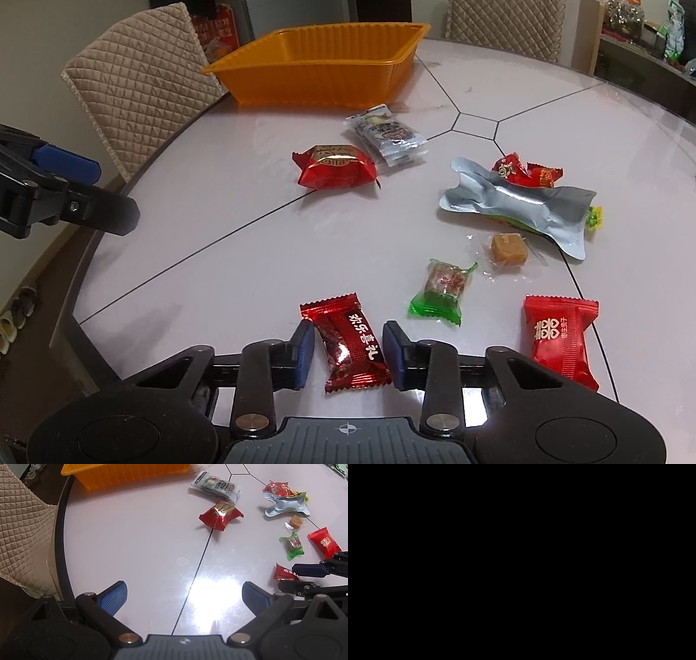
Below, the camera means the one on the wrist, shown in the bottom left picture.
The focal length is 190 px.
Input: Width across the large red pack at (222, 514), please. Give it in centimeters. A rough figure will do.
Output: 3 cm
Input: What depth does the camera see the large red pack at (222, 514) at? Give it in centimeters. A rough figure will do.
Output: 27 cm
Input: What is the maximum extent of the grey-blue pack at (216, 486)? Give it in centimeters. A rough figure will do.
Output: 8 cm
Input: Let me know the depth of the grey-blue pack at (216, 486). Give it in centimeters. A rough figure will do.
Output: 32 cm
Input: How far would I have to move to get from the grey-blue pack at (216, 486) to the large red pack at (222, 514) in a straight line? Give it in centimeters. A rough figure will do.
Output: 7 cm
